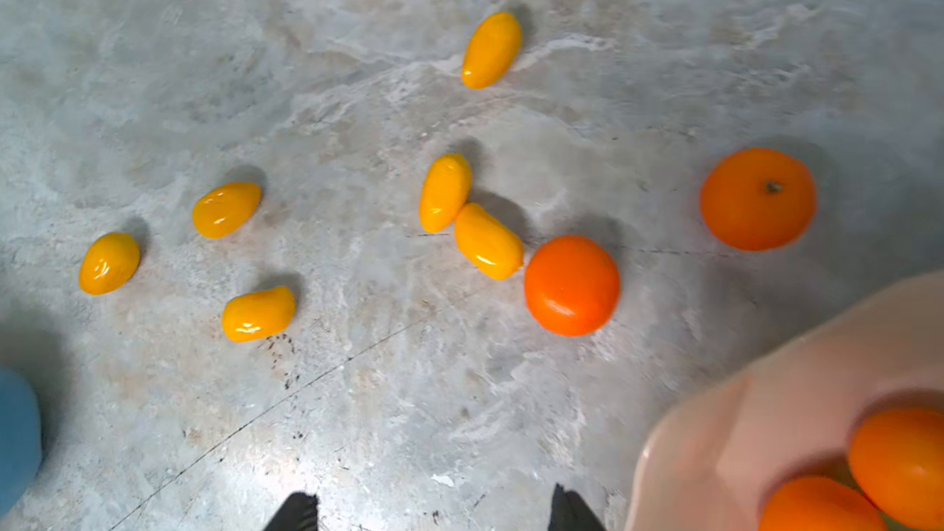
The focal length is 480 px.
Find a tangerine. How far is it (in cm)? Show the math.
Location: (758, 195)
Edge pixels: (758, 148), (758, 250)
Apparent span = 250 - 148 = 102 px
Physical span ~ 4.1 cm
Distance from the camera = focal length * physical span / apparent span = 480 * 4.1 / 102 = 19.3 cm
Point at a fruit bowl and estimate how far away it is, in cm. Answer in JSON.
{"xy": [943, 341], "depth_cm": 16.7}
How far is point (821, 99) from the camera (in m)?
0.225
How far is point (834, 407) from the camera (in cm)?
18.9
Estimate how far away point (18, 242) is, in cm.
30.7
